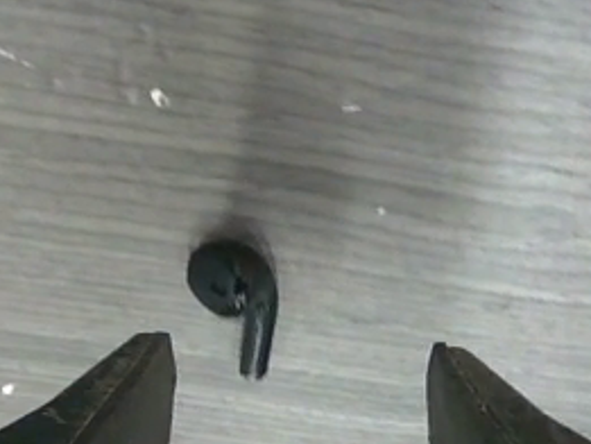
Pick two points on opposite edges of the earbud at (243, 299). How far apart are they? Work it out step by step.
Real size ≈ 2.5 cm
Opposite edges: (208, 241), (270, 343)
Size in the image = √((270 - 208)² + (343 - 241)²) = 119 px
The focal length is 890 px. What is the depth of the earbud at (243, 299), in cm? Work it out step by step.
Distance from the camera = focal length × real size / size in the image = 890 × 2.5 / 119 = 18.7 cm
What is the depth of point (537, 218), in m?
0.180
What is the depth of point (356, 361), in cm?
19.2
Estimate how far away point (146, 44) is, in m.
0.162
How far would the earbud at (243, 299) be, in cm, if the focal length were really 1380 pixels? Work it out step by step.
Distance from the camera = focal length × real size / size in the image = 1380 × 2.5 / 119 = 29.0 cm
